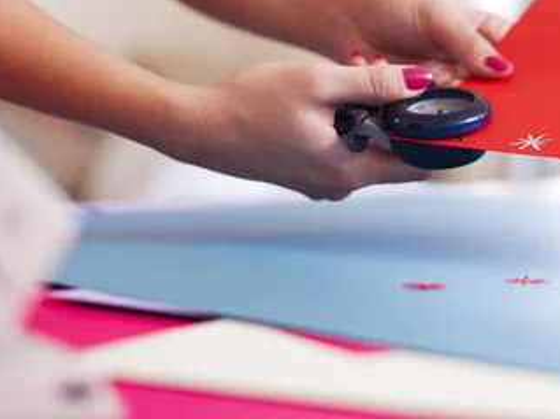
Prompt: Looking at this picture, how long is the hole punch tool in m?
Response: roughly 0.086 meters

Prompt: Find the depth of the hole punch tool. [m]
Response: roughly 0.982 meters

